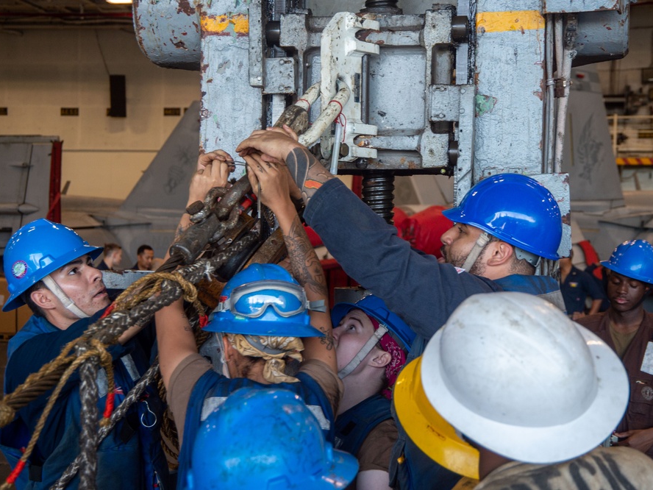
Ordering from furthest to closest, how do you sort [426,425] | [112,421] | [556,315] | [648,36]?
[648,36] → [112,421] → [426,425] → [556,315]

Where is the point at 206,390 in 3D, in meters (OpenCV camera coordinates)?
(-0.29, 0.35, 1.75)

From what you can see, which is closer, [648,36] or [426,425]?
[426,425]

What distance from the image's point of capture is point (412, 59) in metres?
2.32

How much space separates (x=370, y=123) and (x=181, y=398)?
1083mm

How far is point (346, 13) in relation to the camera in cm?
216

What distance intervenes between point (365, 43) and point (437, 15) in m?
0.24

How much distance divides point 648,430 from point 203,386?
244cm

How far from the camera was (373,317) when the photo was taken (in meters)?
2.43

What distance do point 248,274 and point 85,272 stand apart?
769 mm

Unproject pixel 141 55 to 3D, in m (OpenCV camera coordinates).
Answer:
(-4.62, -4.73, 18.09)

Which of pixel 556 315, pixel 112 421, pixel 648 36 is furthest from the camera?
pixel 648 36

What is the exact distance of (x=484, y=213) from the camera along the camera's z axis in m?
2.12

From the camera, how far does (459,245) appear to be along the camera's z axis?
219cm

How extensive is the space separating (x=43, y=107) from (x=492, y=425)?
19037mm

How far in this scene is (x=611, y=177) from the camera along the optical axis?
31.6 ft

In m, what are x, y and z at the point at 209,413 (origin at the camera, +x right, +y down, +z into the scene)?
(-0.27, 0.38, 1.65)

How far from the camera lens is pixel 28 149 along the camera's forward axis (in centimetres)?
1051

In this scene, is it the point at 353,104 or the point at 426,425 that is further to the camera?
the point at 353,104

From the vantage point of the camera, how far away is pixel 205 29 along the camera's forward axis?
2447mm

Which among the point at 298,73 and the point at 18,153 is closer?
the point at 298,73

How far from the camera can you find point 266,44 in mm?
2383

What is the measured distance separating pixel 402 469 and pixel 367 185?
107 centimetres
